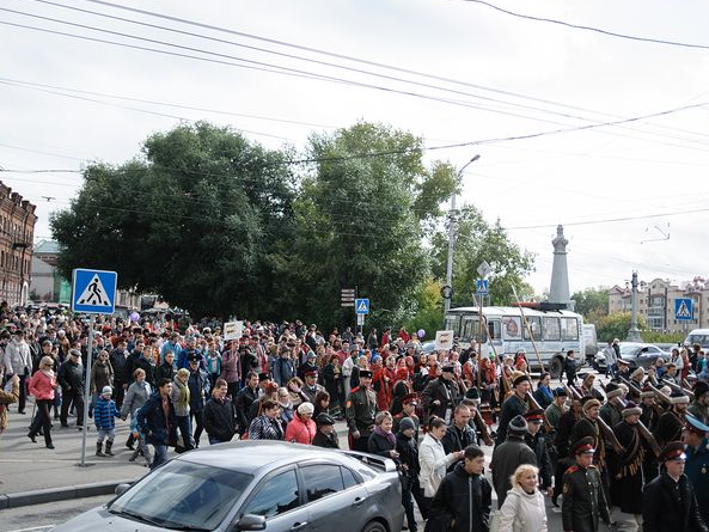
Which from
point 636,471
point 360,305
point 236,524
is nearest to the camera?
point 236,524

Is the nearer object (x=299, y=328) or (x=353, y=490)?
(x=353, y=490)

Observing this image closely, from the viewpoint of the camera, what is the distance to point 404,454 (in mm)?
8969

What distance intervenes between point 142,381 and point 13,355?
534cm

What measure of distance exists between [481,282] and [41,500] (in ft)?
50.0

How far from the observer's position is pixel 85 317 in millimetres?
40830

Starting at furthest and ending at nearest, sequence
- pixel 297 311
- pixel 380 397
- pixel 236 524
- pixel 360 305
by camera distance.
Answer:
pixel 297 311, pixel 360 305, pixel 380 397, pixel 236 524

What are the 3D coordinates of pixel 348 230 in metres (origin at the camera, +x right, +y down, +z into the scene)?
(-0.29, -1.75, 35.45)

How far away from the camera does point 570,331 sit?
105 ft

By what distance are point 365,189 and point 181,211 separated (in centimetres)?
1414

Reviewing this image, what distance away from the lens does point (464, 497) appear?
6.78m

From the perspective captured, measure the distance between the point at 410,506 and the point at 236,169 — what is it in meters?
40.6

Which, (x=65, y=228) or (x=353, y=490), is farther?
(x=65, y=228)

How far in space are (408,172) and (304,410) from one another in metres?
46.0

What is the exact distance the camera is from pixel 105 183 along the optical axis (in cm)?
4743

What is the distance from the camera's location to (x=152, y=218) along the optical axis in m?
45.9

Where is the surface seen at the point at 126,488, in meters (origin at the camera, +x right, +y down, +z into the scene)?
(-2.08, 2.03, 6.59)

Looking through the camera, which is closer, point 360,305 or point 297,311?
point 360,305

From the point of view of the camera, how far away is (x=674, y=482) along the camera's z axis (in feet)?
21.5

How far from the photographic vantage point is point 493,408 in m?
18.6

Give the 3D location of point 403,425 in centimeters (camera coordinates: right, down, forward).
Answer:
(60, 196, 895)

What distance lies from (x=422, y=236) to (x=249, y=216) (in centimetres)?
1122

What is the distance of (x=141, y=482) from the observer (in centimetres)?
657
